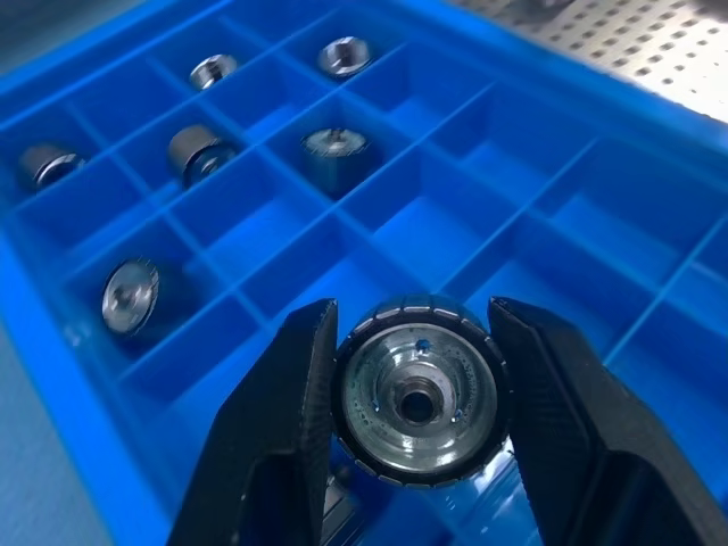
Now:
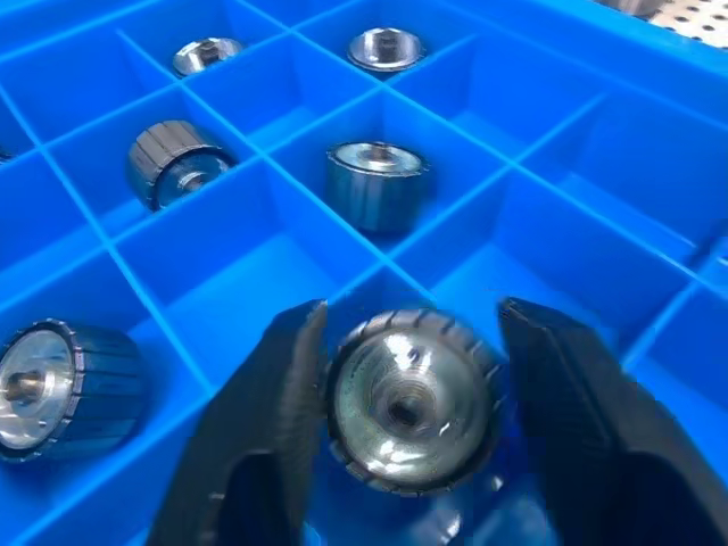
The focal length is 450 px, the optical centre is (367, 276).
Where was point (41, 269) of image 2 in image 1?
[113, 233]
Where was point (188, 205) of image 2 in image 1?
[209, 184]
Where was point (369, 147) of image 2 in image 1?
[328, 134]
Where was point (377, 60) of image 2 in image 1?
[338, 65]
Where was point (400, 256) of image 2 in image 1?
[345, 205]
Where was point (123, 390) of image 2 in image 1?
[180, 299]
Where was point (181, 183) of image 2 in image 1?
[204, 167]
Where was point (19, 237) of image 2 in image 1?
[98, 212]
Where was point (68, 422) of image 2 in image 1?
[149, 316]
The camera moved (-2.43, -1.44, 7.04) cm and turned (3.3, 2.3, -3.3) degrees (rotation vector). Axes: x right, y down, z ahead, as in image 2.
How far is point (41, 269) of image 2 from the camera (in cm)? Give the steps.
Same point in image 1: (113, 233)
Lens distortion: small
With the camera's turn undone = (113, 233) rotated by (-3.3, -2.3, 3.3) degrees = (92, 243)
Parallax in x = 92 - 41 = 51 px
Pixels from centre = 92 - 367 = -275 px
Depth = (focal length × move right - pixels from centre × move ahead) / parallax = (450 × (-2.43) - (-275) × 7.04) / 51 = (-1093.5 - (-1936)) / 51 = 842.5 / 51 = 16.5 cm
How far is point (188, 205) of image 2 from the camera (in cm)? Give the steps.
Same point in image 1: (209, 184)
Lens distortion: small
With the camera's turn undone = (209, 184) rotated by (-3.3, -2.3, 3.3) degrees = (195, 200)
Parallax in x = 195 - 188 = 7 px, too small to triangulate
Depth ≈ 13.4 cm
